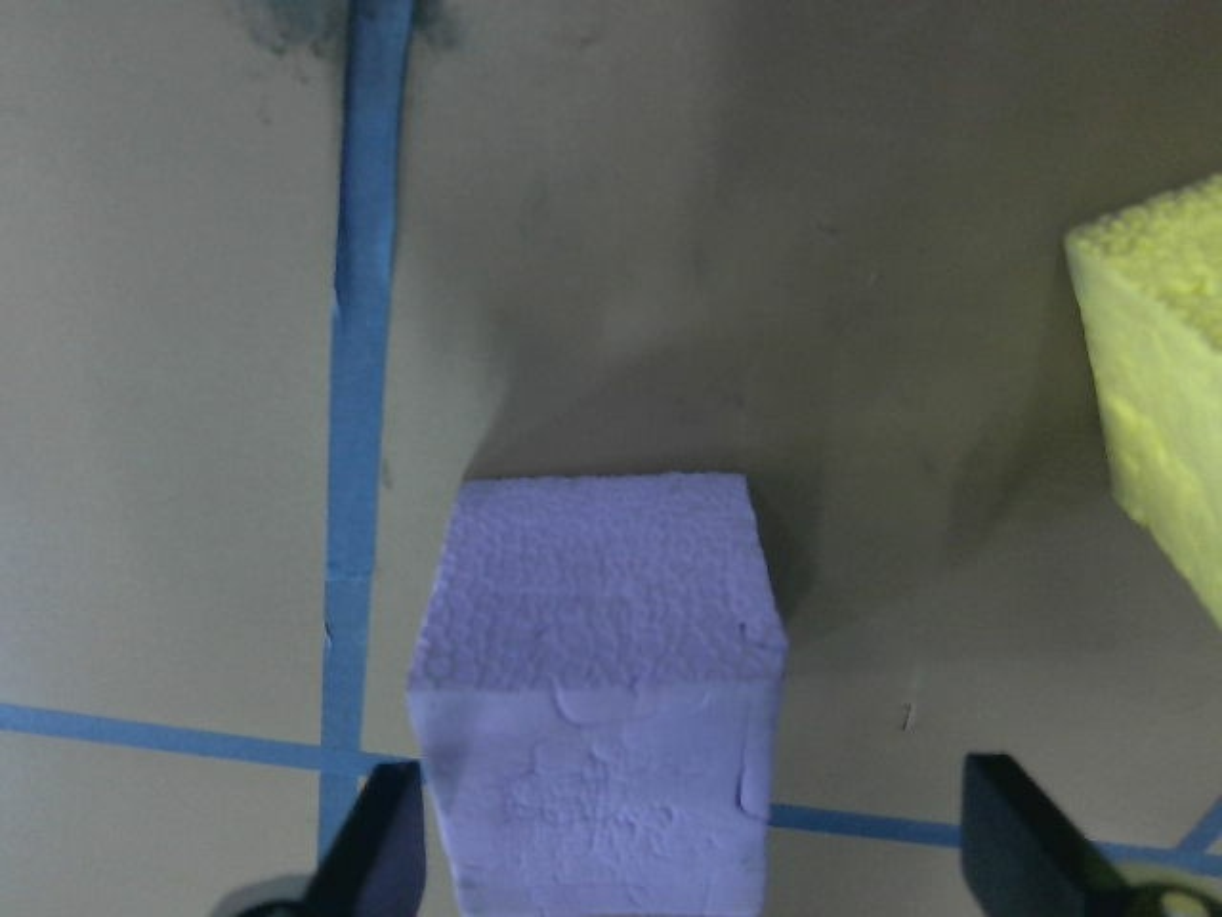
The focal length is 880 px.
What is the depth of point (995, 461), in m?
0.18
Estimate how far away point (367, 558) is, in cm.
19.3
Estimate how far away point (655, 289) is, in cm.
16.0
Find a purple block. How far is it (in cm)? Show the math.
Location: (594, 671)
Opposite edges: (409, 695), (778, 695)
Apparent size = 778 − 409 = 369 px
Actual size ≈ 5.5 cm
Distance from the camera = focal length × actual size ÷ apparent size = 880 × 5.5 ÷ 369 = 13.1 cm
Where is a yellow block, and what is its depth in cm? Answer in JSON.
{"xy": [1154, 404], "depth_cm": 14.4}
